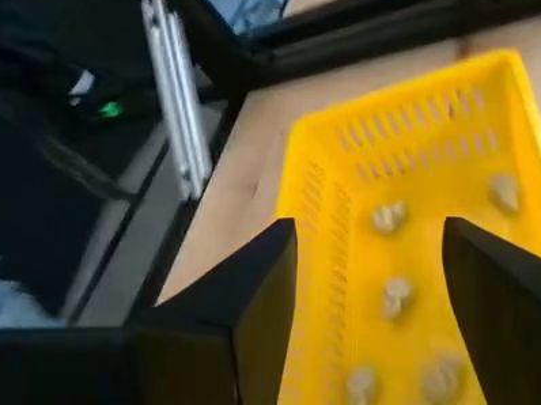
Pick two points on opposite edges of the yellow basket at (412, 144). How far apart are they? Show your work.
True span ≈ 12.4 cm
Edges: (433, 72), (437, 359)
Span in the image = sqrt((437 - 433)^2 + (359 - 72)^2) = 287 px
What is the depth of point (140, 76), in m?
0.49
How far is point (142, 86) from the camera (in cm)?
48.1
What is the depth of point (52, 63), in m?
0.46
